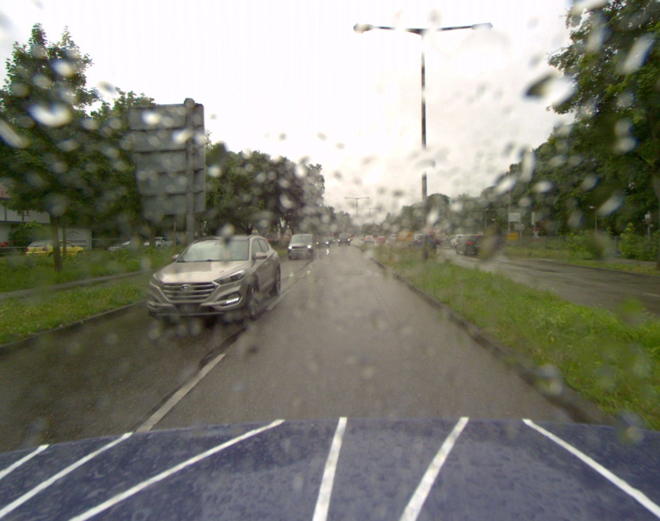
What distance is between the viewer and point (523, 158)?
6321 cm

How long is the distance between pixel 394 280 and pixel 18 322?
9.51 meters

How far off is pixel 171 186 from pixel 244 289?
31.9ft

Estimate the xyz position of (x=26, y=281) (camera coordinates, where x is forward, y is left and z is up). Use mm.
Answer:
(12453, 10075, -665)

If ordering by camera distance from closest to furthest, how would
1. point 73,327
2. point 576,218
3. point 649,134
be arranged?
point 73,327 < point 649,134 < point 576,218

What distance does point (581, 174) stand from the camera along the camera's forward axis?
137 ft

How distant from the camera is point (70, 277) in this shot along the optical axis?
14086 mm

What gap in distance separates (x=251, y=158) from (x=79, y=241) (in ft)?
77.5

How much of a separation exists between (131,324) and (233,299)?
13.5 feet

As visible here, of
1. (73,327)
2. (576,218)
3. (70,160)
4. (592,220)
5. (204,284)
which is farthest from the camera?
(576,218)

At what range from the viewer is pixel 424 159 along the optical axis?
14.1m

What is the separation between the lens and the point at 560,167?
143ft

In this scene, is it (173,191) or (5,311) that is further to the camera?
(173,191)

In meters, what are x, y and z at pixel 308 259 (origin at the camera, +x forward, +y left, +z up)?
(25.08, 1.45, 0.06)

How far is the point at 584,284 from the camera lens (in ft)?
38.7

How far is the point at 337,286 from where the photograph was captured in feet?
38.5

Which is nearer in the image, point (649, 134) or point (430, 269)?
point (430, 269)

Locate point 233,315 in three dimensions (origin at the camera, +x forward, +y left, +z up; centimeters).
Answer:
(636, 166, -95)

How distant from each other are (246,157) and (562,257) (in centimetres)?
4278

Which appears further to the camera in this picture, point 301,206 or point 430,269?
point 301,206

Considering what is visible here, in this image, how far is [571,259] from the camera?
837 inches

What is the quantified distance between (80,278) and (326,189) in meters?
42.9

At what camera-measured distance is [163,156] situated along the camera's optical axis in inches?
555
